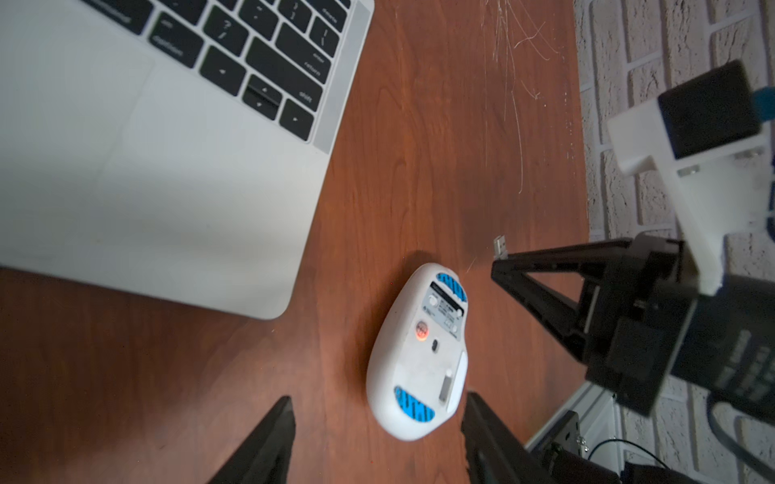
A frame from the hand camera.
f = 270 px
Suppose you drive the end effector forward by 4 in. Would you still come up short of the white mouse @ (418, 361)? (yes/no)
No
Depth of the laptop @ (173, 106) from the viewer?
4.7 in
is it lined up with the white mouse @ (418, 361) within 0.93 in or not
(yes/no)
No
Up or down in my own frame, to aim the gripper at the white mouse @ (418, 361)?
Down
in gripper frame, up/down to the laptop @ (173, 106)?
3.4 in up
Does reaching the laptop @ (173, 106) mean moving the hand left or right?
Left
